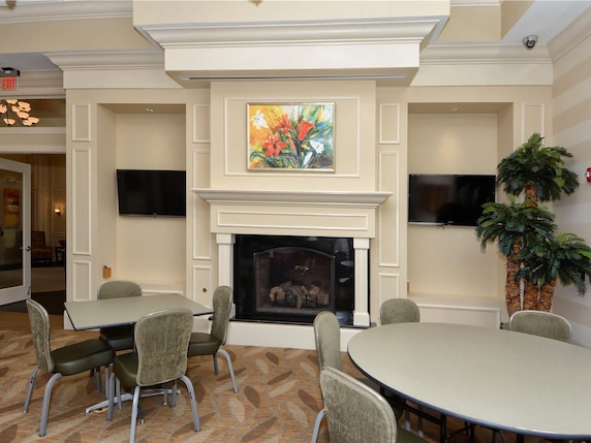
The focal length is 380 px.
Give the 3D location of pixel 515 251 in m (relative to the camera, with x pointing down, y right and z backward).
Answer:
(0.30, 2.20, -3.72)

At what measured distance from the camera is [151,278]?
5.52 meters

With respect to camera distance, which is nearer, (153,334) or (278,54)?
(153,334)

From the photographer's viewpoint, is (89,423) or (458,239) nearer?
(89,423)

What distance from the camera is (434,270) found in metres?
5.08

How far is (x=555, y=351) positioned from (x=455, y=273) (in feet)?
9.55

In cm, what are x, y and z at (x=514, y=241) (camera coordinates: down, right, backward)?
(19, 216, -366)

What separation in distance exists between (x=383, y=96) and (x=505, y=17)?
1.49 m

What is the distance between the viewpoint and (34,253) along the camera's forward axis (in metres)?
10.4

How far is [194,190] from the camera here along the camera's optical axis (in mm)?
4458

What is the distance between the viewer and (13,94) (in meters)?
5.60

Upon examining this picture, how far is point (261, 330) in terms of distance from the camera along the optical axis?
4.51m

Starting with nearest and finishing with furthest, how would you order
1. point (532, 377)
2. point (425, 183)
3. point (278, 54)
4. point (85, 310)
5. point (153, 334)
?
point (532, 377)
point (153, 334)
point (85, 310)
point (278, 54)
point (425, 183)

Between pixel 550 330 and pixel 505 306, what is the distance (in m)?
1.95

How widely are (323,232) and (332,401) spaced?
2896 millimetres

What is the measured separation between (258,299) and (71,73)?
3.84 m

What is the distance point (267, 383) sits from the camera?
11.4 feet

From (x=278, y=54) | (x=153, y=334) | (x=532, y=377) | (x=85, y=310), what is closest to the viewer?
(x=532, y=377)

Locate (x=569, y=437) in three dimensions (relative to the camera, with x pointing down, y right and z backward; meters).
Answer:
(0.77, 0.98, -1.32)

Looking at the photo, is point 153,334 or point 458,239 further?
point 458,239

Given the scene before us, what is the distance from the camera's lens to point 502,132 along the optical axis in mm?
4769

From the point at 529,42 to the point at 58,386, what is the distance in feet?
19.1

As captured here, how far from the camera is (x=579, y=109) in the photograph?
376cm
